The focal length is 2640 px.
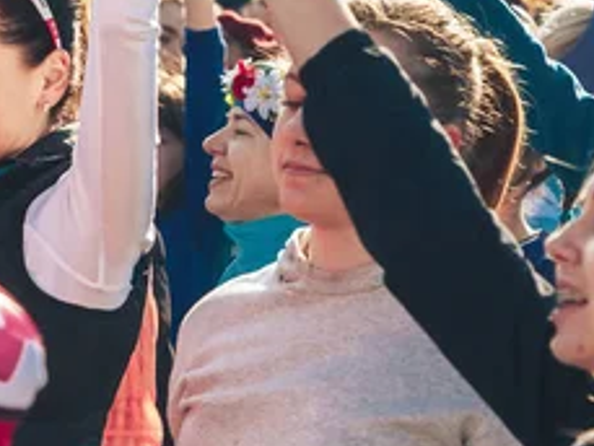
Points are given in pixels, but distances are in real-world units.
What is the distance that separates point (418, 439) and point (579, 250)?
497mm

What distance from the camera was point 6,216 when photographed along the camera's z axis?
155 inches

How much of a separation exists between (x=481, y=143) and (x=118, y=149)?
1.70ft

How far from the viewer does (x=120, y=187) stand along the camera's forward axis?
12.4ft

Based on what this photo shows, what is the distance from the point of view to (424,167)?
298cm

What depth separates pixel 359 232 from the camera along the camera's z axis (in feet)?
9.92

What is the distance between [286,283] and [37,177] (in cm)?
55

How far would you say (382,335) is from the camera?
138 inches

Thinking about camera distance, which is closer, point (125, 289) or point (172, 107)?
point (125, 289)

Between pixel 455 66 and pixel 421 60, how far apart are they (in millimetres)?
50

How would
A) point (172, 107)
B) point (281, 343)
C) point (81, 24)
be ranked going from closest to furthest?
point (281, 343) < point (81, 24) < point (172, 107)

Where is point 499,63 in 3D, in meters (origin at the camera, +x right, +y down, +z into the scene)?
(0.29, -0.23, 3.80)

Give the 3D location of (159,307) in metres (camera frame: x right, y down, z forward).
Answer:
(-0.23, 0.14, 4.45)

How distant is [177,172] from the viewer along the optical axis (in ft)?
18.4

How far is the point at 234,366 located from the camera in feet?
11.8

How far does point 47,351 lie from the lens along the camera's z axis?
379cm

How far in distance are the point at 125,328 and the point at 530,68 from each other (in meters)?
1.20

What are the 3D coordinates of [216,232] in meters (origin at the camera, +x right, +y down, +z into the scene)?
(-0.15, 0.02, 4.88)

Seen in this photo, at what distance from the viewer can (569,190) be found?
5242mm

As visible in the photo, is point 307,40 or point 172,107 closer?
point 307,40

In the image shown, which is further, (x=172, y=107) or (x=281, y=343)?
(x=172, y=107)

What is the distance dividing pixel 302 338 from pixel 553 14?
2.89 meters

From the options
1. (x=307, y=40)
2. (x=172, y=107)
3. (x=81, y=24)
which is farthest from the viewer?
(x=172, y=107)
